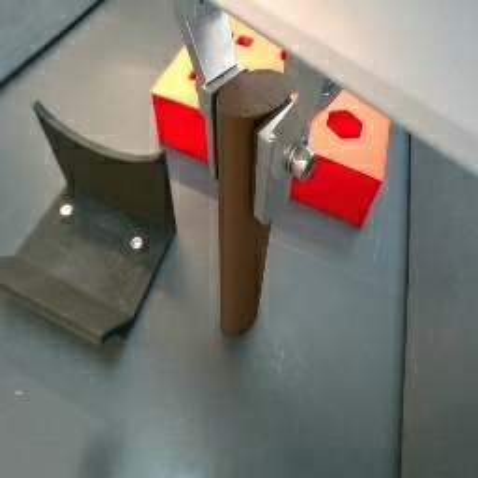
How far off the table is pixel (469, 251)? Its height is 4.2 cm.
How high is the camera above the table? The camera is at 22.4 cm.
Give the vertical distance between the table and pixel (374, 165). It's 5.0 cm up.
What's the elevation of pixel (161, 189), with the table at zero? It's 4.5 cm up.
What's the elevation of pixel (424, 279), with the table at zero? It's 1.9 cm up.
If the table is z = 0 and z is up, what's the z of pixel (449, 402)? Its height is 3.0 cm.
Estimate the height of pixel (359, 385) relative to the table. It's 0.0 cm up.
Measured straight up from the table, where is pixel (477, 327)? It's 4.3 cm up.
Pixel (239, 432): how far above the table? Its height is 0.0 cm.
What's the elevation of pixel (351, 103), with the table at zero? Its height is 5.0 cm.
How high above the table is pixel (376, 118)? It's 5.0 cm up.
